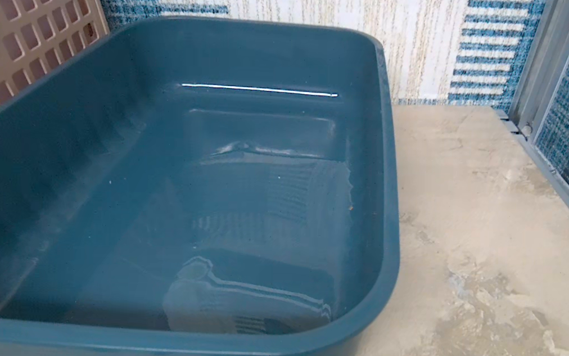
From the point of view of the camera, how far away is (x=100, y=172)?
33.5cm

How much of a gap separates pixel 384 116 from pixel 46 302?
0.24 m

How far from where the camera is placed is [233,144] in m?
0.37

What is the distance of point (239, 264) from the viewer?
0.26 m

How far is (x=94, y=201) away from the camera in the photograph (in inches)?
12.18

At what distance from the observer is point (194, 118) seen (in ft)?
1.34

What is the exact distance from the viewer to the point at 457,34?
43.2cm

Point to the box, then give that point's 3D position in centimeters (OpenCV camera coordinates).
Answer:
(98, 339), at (-6.5, 5.4, 13.8)

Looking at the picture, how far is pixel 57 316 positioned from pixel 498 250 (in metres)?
0.29

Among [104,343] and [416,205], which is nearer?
[104,343]

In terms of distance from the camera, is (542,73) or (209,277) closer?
(209,277)

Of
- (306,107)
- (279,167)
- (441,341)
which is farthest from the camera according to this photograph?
(306,107)

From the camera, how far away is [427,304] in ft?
0.73

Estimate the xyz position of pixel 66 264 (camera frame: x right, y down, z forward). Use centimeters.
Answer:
(-13.8, 5.4, 26.2)

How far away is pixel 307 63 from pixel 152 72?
0.517 ft

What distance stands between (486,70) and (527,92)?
5.6 cm

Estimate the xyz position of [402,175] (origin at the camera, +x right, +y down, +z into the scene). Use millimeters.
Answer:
(107, -1, 333)

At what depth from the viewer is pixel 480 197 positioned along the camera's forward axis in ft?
1.00
